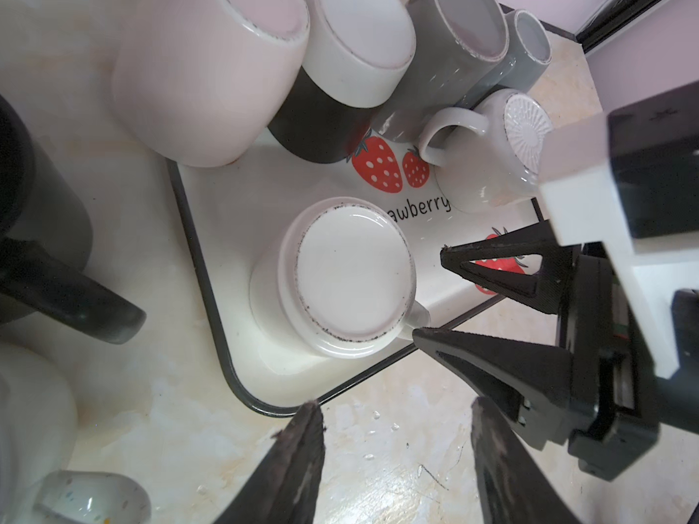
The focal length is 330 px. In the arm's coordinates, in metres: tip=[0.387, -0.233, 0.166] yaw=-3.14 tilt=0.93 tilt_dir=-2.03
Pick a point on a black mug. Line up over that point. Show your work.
Black mug: pixel (6, 231)
Going straight down, the gripper lands at: (273, 388)
Error right in the picture ≈ -0.107 m
Error up in the picture ≈ 0.052 m
Picture right, in the arm's axes = (cos(yaw), sin(yaw)) = (cos(-3.14), sin(-3.14)) = (-1.000, -0.002)
Picture up, in the arm's axes = (-sin(yaw), cos(yaw)) = (0.002, -1.000)
Move = error right * picture right + error up * picture up = -0.107 * (-1.000, -0.002) + 0.052 * (0.002, -1.000) = (0.107, -0.052) m
Target = tip + move = (0.387, -0.233) + (0.107, -0.052) = (0.494, -0.285) m
Length of the move = sqrt(0.107^2 + (-0.052)^2) = 0.119 m
Lined up before the move (within 0.02 m)? 0.119 >= 0.02, so no
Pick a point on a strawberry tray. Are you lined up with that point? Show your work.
Strawberry tray: pixel (239, 203)
Going straight down, the gripper lands at: (273, 388)
Error right in the picture ≈ -0.037 m
Error up in the picture ≈ 0.114 m
Picture right, in the arm's axes = (cos(yaw), sin(yaw)) = (cos(-3.14), sin(-3.14)) = (-1.000, -0.002)
Picture up, in the arm's axes = (-sin(yaw), cos(yaw)) = (0.002, -1.000)
Move = error right * picture right + error up * picture up = -0.037 * (-1.000, -0.002) + 0.114 * (0.002, -1.000) = (0.037, -0.114) m
Target = tip + move = (0.387, -0.233) + (0.037, -0.114) = (0.424, -0.347) m
Length of the move = sqrt(0.037^2 + (-0.114)^2) = 0.120 m
Lined up (within 0.02 m)? 0.120 >= 0.02, so no
